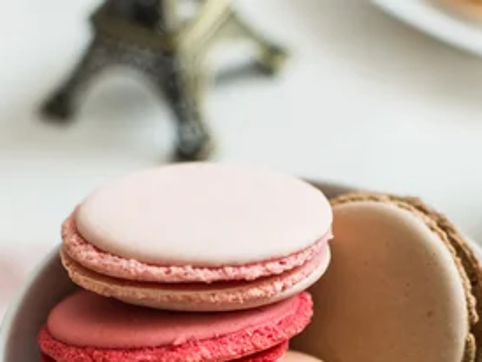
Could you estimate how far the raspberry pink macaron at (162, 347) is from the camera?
13 inches.

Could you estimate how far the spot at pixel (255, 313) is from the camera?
14 inches.

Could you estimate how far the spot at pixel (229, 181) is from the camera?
14 inches.

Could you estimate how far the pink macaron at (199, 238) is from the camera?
14 inches.

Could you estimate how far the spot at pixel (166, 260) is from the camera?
13 inches.

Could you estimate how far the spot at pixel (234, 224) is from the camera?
14 inches.

